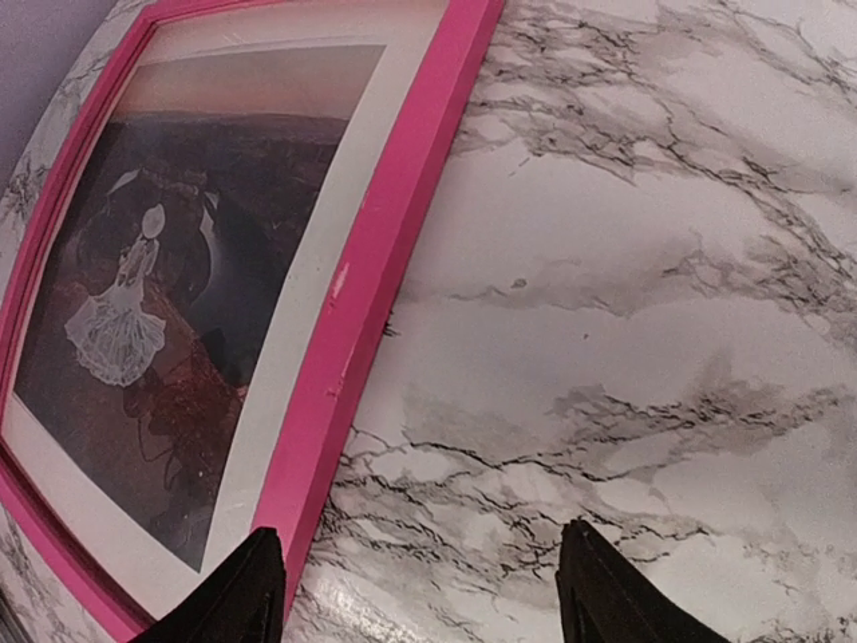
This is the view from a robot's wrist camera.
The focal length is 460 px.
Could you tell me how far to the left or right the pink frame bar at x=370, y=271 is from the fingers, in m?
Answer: 0.019 metres left
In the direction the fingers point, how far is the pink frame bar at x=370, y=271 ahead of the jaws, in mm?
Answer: 108 millimetres
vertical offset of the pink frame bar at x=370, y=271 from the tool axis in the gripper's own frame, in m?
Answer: 0.025 metres up
